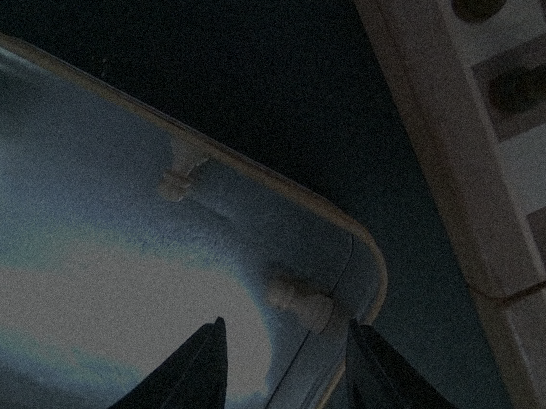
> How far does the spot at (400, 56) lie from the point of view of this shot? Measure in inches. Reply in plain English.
The spot at (400, 56) is at a depth of 5.3 inches.
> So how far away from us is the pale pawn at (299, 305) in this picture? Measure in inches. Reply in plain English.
The camera is separated from the pale pawn at (299, 305) by 6.1 inches.
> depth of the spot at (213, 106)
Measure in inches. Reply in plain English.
In this image, the depth of the spot at (213, 106) is roughly 6.3 inches.
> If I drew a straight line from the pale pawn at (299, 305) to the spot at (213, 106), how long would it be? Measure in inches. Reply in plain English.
Measured point to point, the pale pawn at (299, 305) and the spot at (213, 106) are 3.6 inches apart.
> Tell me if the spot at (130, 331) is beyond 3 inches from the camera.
Yes
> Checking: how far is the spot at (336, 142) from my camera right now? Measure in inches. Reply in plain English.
Measured from the camera, the spot at (336, 142) is 6.4 inches away.
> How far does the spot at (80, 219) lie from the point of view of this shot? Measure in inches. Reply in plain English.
Measured from the camera, the spot at (80, 219) is 6.5 inches away.
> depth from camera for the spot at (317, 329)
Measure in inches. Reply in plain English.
Along the camera's viewing axis, the spot at (317, 329) is 6.1 inches out.
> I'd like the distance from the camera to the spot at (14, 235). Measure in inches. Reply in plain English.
The spot at (14, 235) has a depth from the camera of 6.6 inches.
